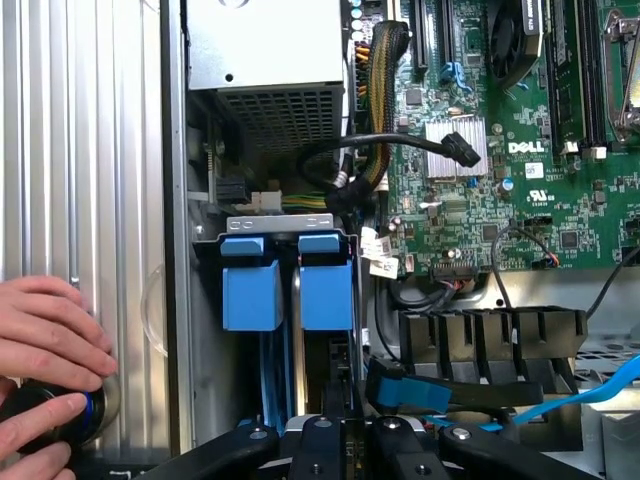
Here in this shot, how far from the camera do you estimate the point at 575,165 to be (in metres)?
0.292

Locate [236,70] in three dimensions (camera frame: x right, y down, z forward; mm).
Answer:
(-34, -71, 159)

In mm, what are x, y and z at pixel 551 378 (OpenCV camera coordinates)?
(129, 74, 216)

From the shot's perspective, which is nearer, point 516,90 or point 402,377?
point 402,377

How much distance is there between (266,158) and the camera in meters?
0.258

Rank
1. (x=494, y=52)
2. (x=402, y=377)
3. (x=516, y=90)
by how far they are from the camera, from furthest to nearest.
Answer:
(x=516, y=90)
(x=494, y=52)
(x=402, y=377)

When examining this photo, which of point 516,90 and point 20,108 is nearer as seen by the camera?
point 516,90

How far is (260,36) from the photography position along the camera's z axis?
0.523 ft

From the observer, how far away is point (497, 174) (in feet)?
0.981

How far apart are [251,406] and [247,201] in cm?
11.1

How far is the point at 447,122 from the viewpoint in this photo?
0.298m

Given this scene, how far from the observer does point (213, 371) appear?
18.5 centimetres

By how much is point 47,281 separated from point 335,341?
0.257 meters

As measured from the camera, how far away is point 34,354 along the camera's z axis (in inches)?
10.42

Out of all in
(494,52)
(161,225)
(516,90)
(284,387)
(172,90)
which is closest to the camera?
(172,90)

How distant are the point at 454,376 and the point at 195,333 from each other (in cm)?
14.4

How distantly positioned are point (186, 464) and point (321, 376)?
0.086 meters

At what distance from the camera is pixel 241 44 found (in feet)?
0.524

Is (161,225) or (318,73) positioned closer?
(318,73)

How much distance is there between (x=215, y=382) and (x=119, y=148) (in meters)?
0.246

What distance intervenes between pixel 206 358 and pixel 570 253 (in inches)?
10.83

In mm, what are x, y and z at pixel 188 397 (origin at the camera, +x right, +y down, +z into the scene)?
(-51, 59, 151)

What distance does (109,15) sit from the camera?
34.5 centimetres
